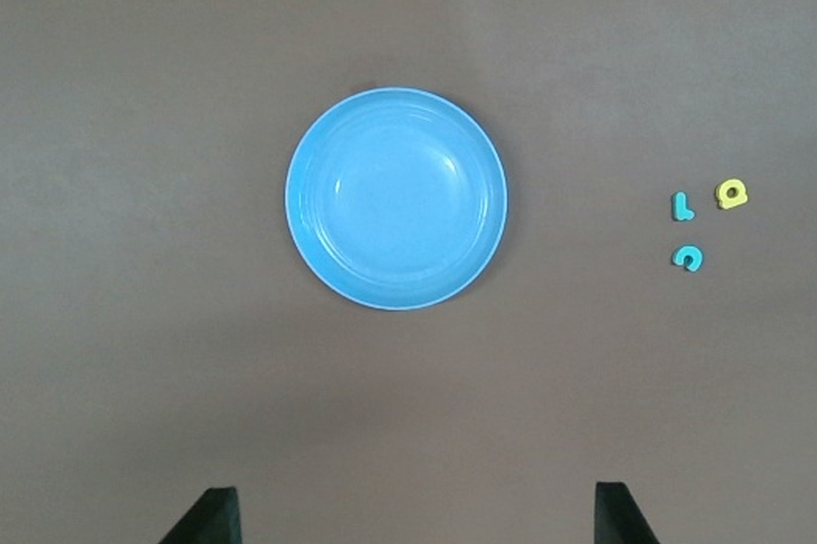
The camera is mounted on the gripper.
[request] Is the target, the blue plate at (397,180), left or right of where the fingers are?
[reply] left
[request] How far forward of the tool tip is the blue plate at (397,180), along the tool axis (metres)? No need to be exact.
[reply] about 0.39 m
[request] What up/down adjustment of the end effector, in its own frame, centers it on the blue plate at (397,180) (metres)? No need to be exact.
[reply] up: 0.11 m
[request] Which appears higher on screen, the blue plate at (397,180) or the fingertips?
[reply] the blue plate at (397,180)
